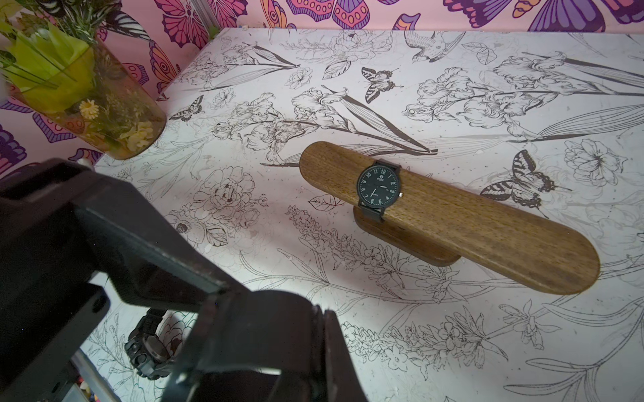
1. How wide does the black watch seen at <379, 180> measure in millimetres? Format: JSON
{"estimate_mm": 40}
